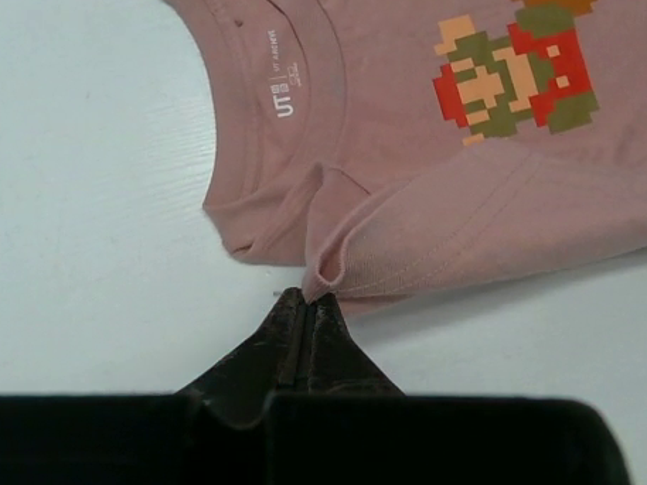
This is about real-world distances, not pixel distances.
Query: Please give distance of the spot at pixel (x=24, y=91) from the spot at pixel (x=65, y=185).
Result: They're about 6.4 centimeters apart.
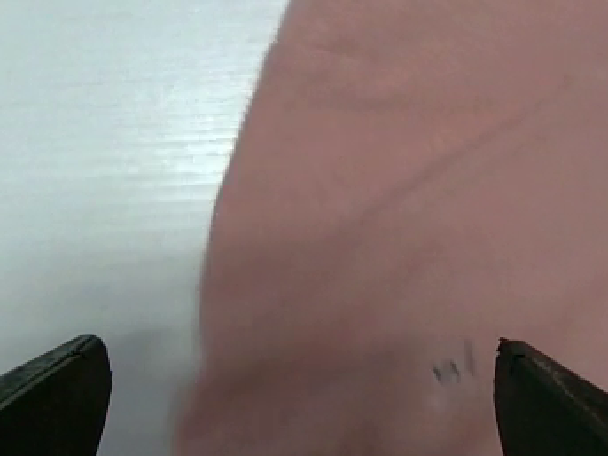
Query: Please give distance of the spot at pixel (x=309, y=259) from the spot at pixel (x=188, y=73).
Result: They're about 6.2 centimeters apart.
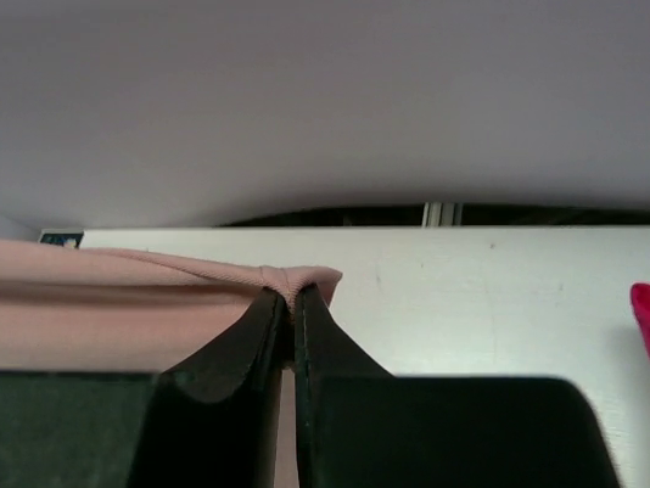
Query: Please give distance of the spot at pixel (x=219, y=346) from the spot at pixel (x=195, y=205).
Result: They're about 61.7 centimeters apart.
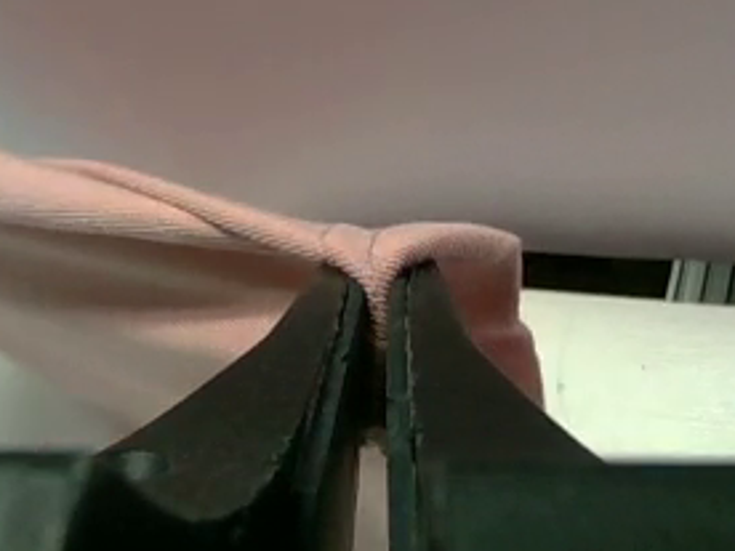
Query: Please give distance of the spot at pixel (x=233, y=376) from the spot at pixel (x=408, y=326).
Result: They're about 2.2 centimeters apart.
